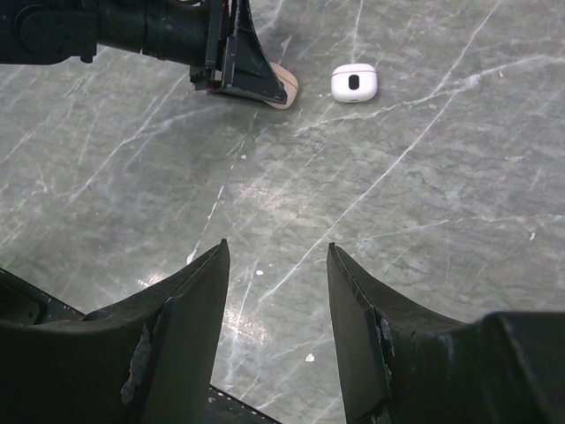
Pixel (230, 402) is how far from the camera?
Around 37.3 centimeters
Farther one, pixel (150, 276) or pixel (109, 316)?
Pixel (150, 276)
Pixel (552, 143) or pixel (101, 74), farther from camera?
Pixel (101, 74)
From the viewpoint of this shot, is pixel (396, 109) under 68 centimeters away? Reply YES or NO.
YES
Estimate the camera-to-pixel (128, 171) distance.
Around 45.7 centimeters
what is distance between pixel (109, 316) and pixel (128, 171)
Around 42.8 centimeters
